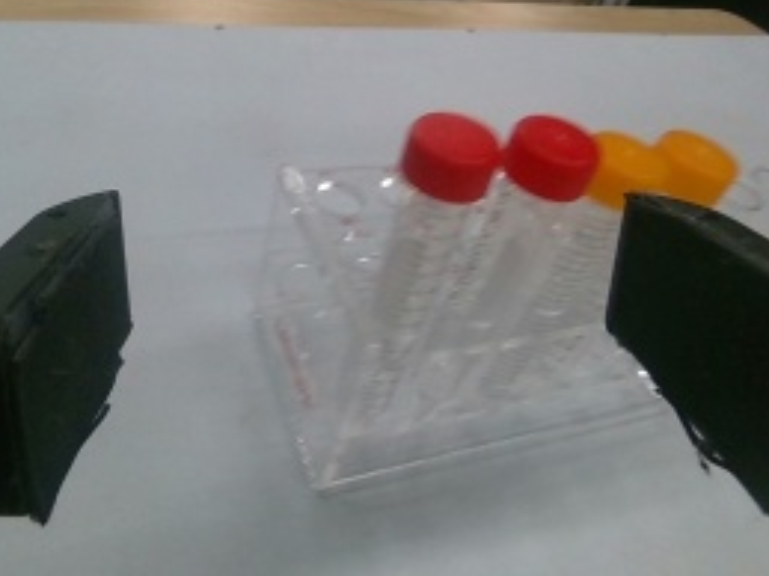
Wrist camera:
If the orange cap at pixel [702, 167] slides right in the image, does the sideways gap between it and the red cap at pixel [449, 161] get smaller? no
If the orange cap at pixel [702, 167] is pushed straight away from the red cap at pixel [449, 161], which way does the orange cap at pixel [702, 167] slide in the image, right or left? right
